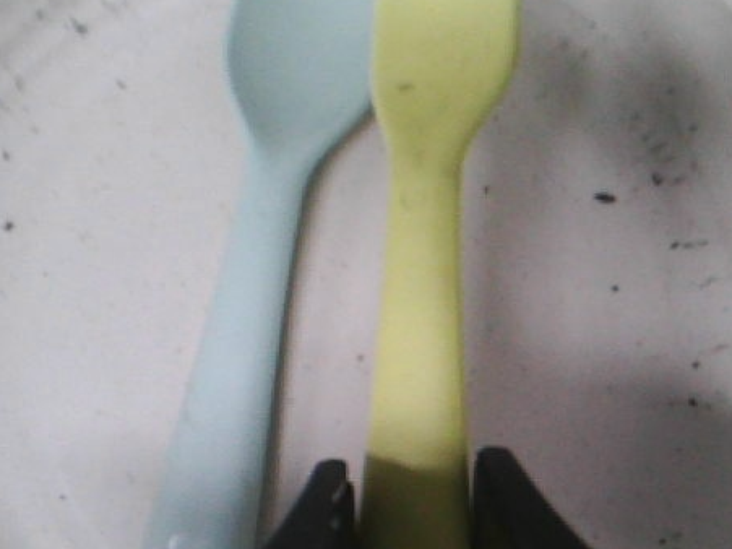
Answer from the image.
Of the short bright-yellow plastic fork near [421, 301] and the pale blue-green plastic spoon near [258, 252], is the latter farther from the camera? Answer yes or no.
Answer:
Yes
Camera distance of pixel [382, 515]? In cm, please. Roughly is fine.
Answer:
11 centimetres
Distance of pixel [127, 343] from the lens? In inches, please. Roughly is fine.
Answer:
7 inches
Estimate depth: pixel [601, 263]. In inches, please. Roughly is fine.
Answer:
6 inches
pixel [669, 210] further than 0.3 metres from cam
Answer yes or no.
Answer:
No
